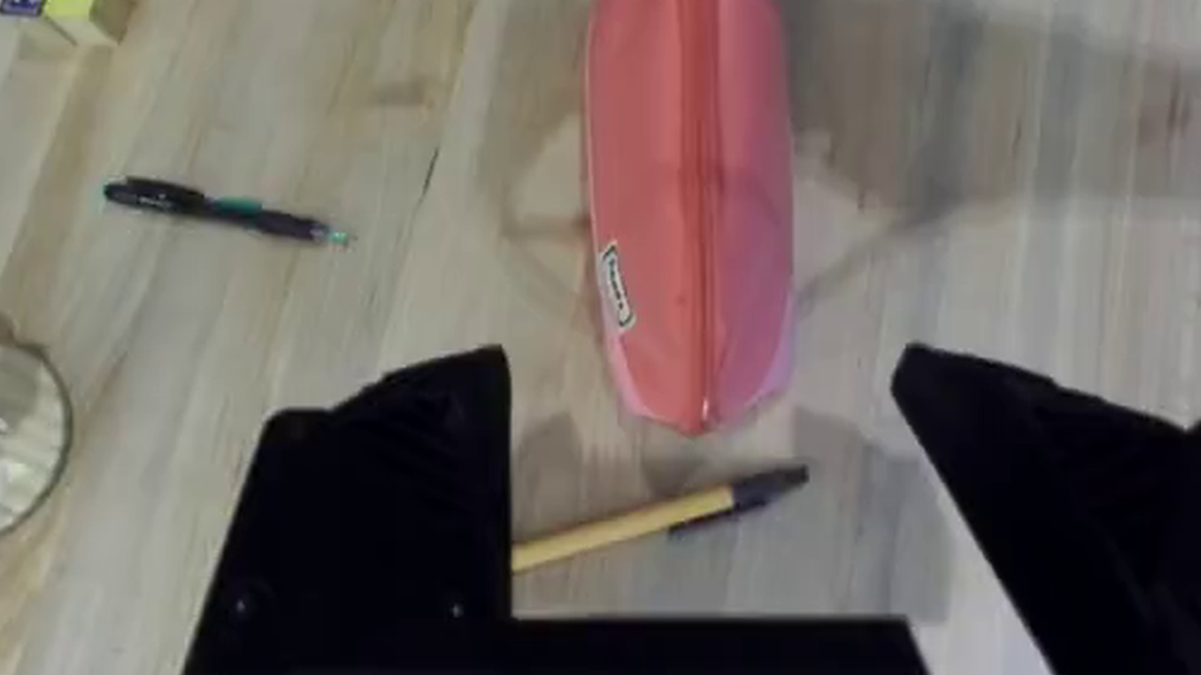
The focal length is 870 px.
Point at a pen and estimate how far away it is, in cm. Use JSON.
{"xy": [140, 193], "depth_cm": 47.2}
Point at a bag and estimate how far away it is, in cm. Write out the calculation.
Position in the image: (690, 145)
Opposite edges: (587, 152), (791, 152)
Span in the image = 791 - 587 = 204 px
Real span ≈ 8.5 cm
Distance from the camera = focal length × real span / span in the image = 870 × 8.5 / 204 = 36.2 cm
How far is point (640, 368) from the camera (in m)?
0.340
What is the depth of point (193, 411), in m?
0.443
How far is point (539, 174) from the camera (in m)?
0.442
